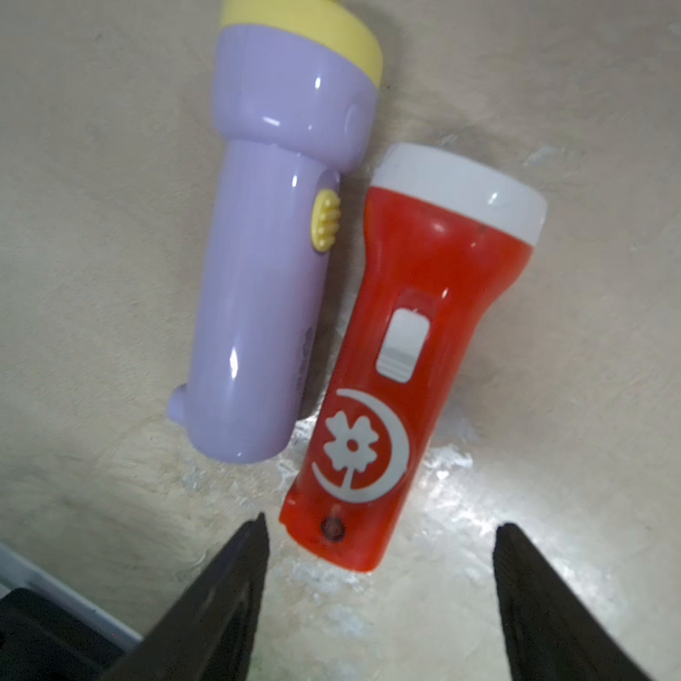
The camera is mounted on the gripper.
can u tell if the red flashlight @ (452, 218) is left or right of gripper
Should be right.
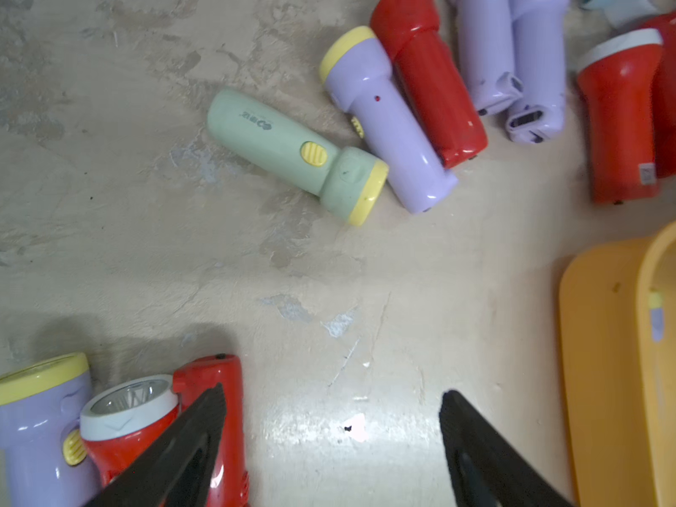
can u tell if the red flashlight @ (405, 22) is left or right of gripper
Should be right.
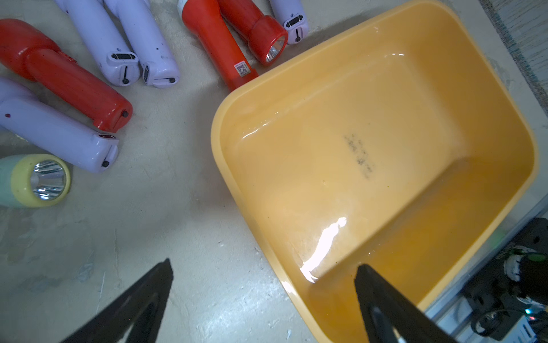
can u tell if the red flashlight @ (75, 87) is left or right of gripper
Should be left.
